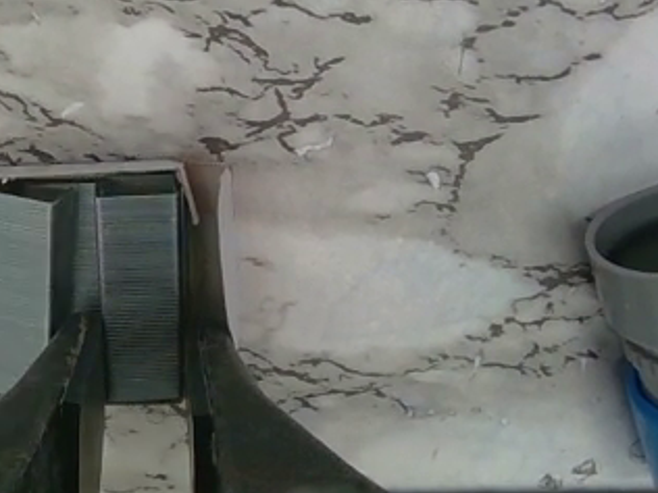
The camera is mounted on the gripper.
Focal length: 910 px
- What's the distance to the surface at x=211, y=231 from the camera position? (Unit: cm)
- Around 15.3 cm.
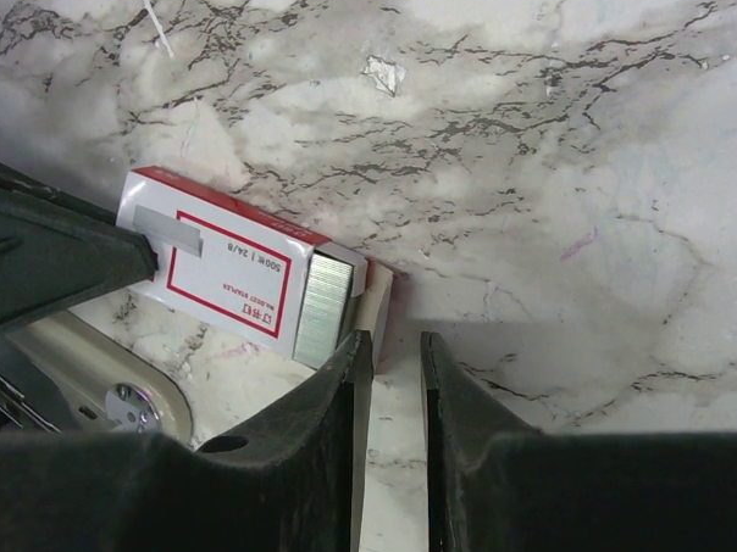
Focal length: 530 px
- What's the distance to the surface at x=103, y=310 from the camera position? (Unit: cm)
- Around 21.7 cm.
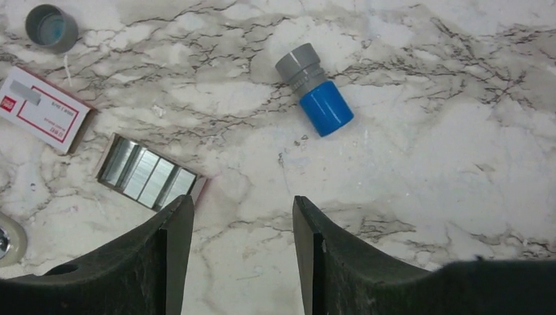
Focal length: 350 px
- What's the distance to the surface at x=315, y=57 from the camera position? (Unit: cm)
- Around 23.6 cm.
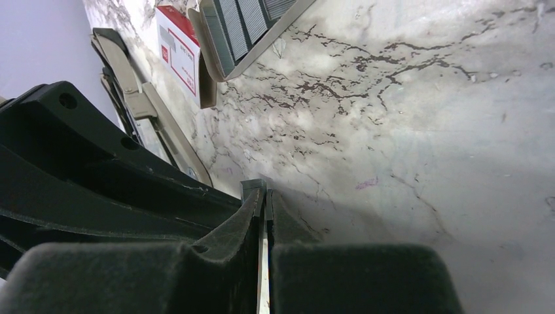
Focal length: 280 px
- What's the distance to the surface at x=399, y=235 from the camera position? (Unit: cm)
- Around 9.4 cm.
